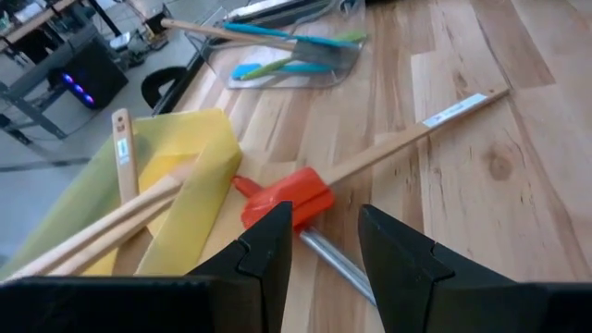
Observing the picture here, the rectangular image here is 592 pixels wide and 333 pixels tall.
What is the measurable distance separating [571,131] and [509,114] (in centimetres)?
5.1

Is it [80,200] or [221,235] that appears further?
[80,200]

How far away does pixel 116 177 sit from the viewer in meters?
0.402

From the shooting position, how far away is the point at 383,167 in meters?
0.304

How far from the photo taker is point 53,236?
0.333 metres

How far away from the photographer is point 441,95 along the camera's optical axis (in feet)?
1.125

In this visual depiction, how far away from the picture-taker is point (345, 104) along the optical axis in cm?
39.2

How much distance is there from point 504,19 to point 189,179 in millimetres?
447

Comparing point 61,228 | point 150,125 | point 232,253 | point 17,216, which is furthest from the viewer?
point 17,216

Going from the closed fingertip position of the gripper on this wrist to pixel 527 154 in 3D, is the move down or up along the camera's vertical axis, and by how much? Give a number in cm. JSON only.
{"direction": "up", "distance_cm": 3.3}

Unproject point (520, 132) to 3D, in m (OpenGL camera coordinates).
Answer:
(0.207, 0.034, -0.276)

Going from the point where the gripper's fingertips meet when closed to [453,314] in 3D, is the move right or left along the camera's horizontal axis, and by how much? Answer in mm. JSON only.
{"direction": "right", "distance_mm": 17}

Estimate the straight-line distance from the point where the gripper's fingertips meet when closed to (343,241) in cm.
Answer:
16.6

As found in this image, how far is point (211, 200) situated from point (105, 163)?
7.06 inches

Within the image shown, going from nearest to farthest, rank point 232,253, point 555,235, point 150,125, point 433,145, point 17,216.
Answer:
1. point 232,253
2. point 555,235
3. point 433,145
4. point 150,125
5. point 17,216

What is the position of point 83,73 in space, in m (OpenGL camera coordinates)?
(-2.119, 0.950, -2.930)

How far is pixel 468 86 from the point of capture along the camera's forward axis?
1.106 ft

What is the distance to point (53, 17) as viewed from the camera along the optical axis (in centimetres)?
302.4

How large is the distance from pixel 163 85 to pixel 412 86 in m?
0.458

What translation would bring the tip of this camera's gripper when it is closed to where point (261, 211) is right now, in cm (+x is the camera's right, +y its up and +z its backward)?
(-4.4, -2.0, -17.1)

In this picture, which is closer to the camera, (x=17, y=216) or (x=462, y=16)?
(x=462, y=16)

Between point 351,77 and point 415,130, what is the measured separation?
0.165m

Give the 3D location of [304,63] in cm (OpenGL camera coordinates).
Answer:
(1.1, 16.6, -46.7)

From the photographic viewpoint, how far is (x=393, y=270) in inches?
2.98

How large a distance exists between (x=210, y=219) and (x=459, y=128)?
0.278 meters

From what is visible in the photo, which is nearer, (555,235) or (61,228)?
(555,235)

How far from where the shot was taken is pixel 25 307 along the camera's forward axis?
0.035 metres
